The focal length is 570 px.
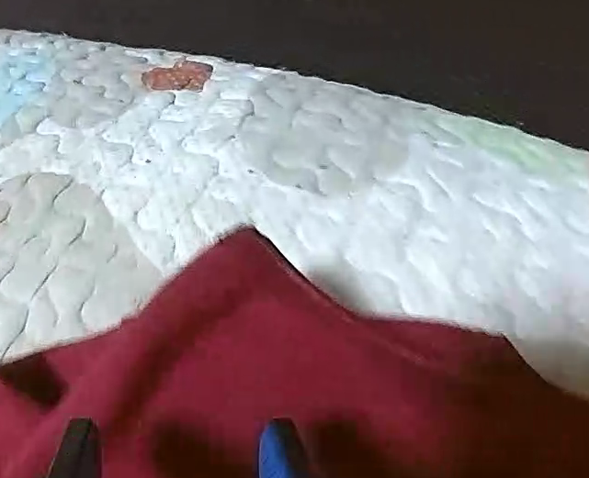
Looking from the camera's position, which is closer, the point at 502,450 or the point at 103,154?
the point at 502,450

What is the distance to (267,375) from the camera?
0.417 feet

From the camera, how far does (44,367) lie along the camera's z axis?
6.99 inches

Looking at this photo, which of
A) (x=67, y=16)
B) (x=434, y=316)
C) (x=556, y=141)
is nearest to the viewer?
(x=434, y=316)

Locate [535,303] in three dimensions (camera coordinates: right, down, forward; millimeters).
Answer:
(89, 21, 195)

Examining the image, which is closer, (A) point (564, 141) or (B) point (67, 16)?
(A) point (564, 141)

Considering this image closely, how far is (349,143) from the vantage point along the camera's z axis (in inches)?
10.08

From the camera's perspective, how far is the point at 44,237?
0.769ft

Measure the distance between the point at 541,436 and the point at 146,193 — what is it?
18.5cm

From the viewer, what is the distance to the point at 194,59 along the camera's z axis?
1.075 ft

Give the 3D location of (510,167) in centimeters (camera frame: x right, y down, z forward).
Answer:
(9.8, -3.3, 24.3)

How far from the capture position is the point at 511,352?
0.170m

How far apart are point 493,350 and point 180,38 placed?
27.0 centimetres

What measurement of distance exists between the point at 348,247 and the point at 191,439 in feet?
0.377

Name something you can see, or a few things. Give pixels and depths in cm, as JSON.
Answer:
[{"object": "garment", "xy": [518, 461], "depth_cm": 12.8}]

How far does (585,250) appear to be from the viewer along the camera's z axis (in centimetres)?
20.9

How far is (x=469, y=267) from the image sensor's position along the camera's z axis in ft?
0.676

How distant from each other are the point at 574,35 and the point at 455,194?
4.22 inches
